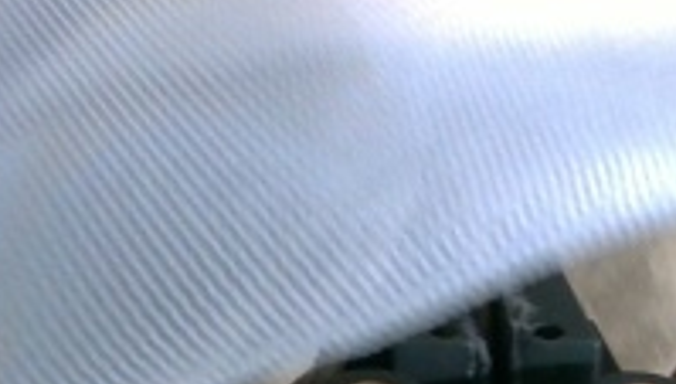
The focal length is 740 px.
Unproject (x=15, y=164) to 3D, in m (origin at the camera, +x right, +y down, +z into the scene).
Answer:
(-0.035, -0.003, 0.084)

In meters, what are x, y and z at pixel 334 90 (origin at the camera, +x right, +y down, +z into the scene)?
(0.000, -0.011, 0.078)

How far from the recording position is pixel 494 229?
0.071 metres

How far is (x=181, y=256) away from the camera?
7.5cm

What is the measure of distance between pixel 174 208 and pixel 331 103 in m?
0.019

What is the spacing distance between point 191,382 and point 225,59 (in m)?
0.034

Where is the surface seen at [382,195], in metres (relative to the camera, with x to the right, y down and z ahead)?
(0.005, 0.000, 0.074)

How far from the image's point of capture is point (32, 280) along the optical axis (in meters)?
0.079

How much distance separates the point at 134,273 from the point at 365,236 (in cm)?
2.4

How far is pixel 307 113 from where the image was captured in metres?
0.078

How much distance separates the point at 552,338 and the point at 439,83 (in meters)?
0.031

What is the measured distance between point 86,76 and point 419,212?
4.1cm

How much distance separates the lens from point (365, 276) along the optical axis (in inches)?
2.81

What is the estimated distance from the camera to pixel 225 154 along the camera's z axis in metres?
0.078

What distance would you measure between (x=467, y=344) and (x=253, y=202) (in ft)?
0.093

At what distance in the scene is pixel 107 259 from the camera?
3.02 inches

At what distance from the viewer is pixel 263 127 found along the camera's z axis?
0.257ft

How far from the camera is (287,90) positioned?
7.9 centimetres
